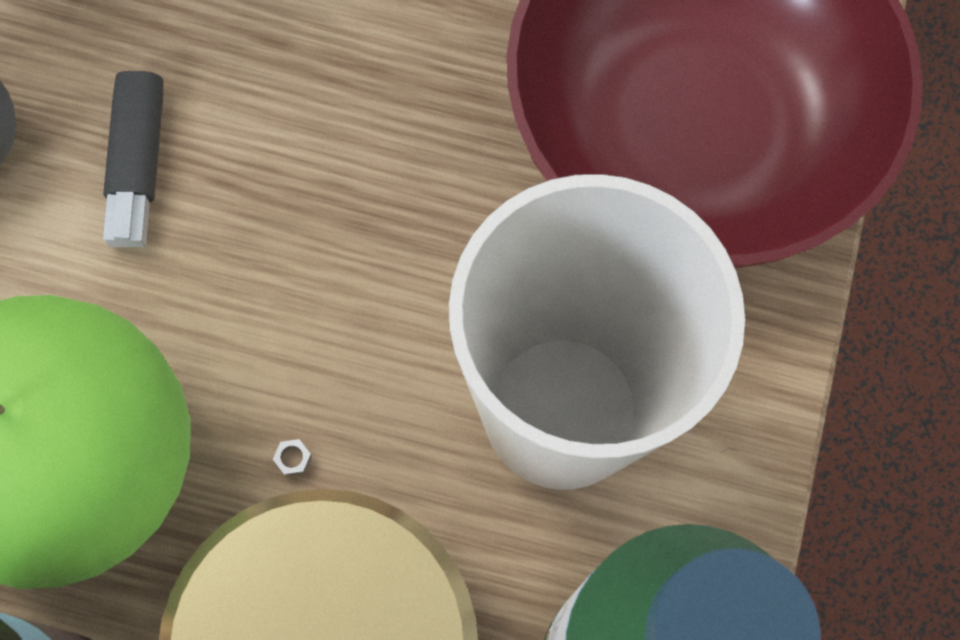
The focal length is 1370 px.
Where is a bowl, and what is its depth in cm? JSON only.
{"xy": [724, 107], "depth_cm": 44.2}
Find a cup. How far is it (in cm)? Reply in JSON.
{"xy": [593, 326], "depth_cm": 40.4}
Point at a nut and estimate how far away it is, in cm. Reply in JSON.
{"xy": [287, 447], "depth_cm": 40.7}
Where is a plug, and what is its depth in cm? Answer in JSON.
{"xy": [132, 157], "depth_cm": 42.5}
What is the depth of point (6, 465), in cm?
33.6
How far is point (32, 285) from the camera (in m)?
0.424
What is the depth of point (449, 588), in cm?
36.6
